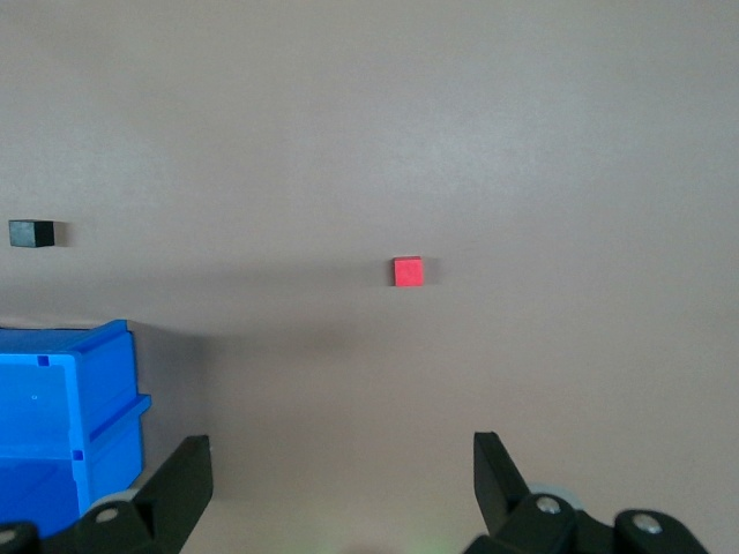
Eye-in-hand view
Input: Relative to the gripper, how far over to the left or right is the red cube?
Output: Right: 63 millimeters
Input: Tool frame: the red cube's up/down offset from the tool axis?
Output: Up: 24 millimeters
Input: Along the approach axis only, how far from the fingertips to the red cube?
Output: 425 millimeters
